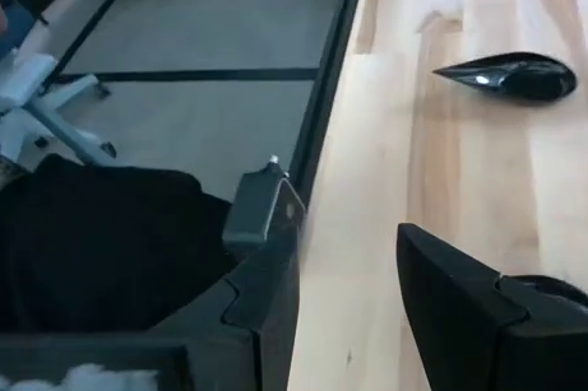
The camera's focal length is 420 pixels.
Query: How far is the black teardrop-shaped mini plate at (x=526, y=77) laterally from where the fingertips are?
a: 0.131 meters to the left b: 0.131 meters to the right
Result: b
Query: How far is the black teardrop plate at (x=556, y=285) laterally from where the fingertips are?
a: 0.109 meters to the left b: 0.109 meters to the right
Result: b
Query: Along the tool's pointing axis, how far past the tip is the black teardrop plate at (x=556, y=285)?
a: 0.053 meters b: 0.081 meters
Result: b
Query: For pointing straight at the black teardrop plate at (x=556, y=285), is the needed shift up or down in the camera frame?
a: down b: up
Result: a
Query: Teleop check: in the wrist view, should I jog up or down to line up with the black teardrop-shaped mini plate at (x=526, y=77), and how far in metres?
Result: 0.019 meters up.
